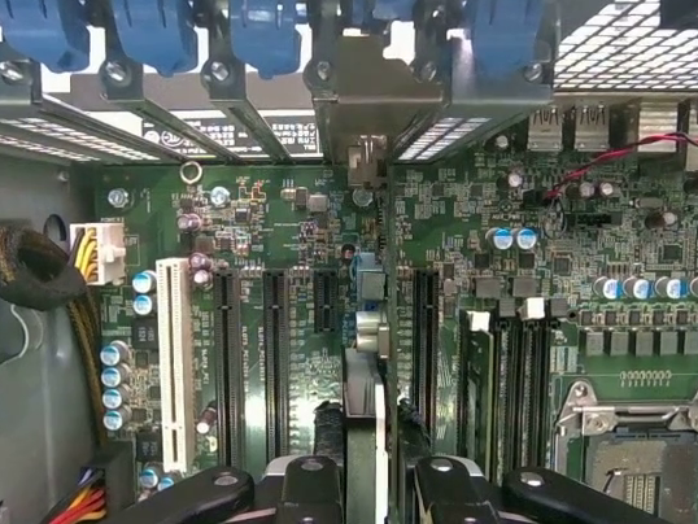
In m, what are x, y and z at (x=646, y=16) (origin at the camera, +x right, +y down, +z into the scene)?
(0.064, -0.053, 0.110)

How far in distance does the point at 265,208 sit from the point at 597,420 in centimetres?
16.5

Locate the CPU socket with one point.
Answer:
(632, 429)

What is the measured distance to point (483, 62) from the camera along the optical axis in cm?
9.5

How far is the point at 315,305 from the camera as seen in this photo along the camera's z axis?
210 millimetres

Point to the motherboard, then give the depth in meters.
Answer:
(276, 247), 0.210 meters

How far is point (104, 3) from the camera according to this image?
0.303ft

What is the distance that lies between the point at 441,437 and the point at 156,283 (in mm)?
135

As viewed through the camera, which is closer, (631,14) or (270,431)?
(631,14)

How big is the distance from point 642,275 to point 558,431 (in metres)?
0.07

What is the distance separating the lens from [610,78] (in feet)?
0.53

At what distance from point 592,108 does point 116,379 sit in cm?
21.4

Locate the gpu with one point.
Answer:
(365, 396)

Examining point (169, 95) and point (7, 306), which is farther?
point (7, 306)

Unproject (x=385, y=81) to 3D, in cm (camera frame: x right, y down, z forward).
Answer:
(0.7, -3.6, 10.1)

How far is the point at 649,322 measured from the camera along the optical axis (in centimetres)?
21.6

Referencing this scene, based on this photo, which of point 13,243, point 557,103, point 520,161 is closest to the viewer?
point 13,243

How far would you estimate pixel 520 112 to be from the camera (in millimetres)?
108

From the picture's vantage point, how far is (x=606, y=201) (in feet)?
0.69

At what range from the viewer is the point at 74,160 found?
18.7 cm
